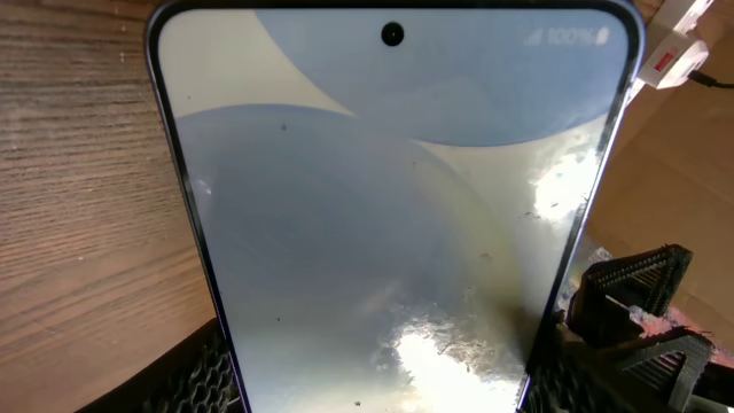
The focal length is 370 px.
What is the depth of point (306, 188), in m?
0.070
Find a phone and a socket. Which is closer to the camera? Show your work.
Phone: at (390, 218), depth ≈ 7.3 cm
Socket: at (677, 47), depth ≈ 36.0 cm
Comparison: 7.3 < 36.0
Closer to the camera: phone
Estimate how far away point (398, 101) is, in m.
0.061
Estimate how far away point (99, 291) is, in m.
0.193
